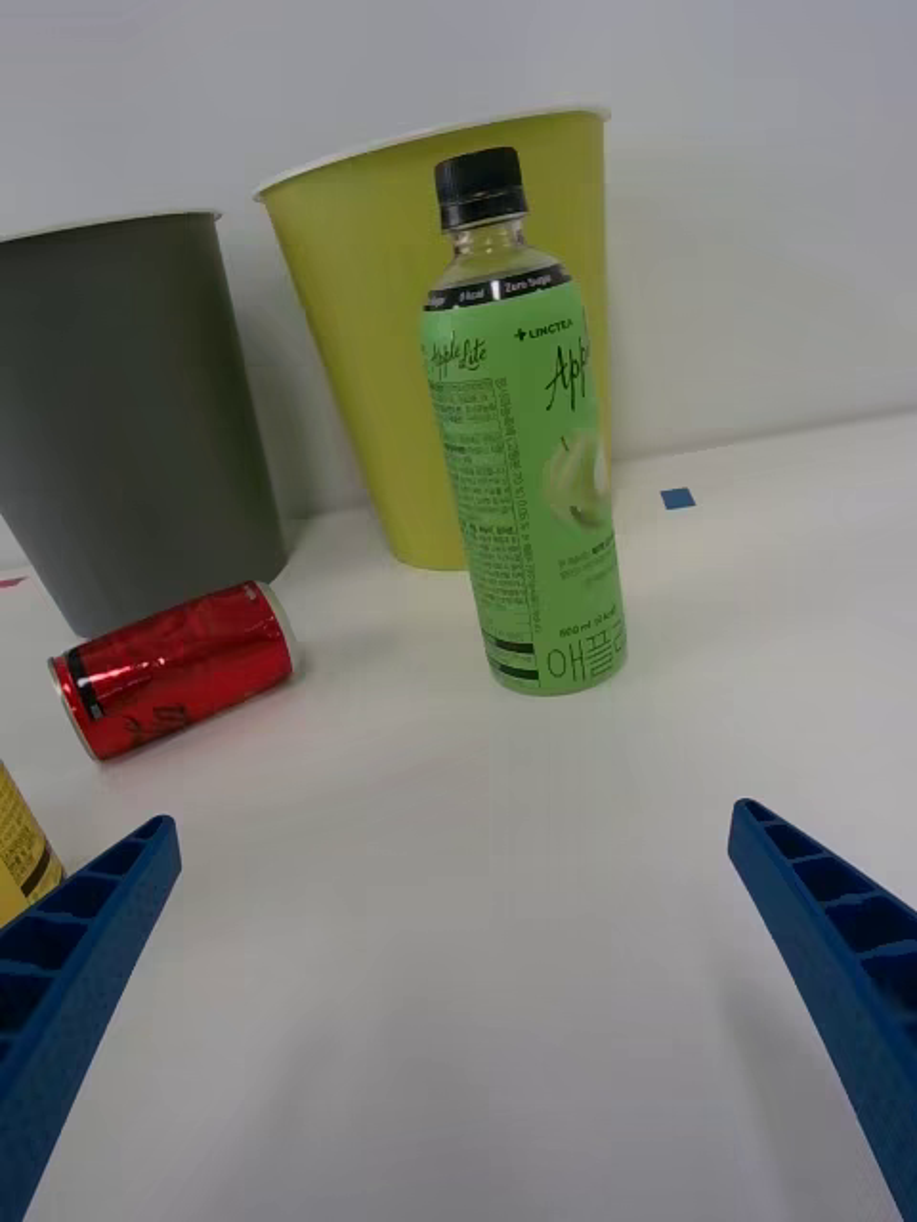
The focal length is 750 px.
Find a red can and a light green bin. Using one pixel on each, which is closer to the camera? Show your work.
Red can: at (174, 671), depth ≈ 34.3 cm
Light green bin: at (363, 287), depth ≈ 38.7 cm
Compare the depths: 34.3 < 38.7
Closer to the camera: red can
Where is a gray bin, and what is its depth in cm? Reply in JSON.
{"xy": [132, 413], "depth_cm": 41.6}
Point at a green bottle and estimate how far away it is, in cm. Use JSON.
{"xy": [528, 470], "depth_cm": 27.6}
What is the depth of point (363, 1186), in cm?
16.7
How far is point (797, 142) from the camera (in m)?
0.492
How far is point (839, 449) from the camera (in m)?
0.529
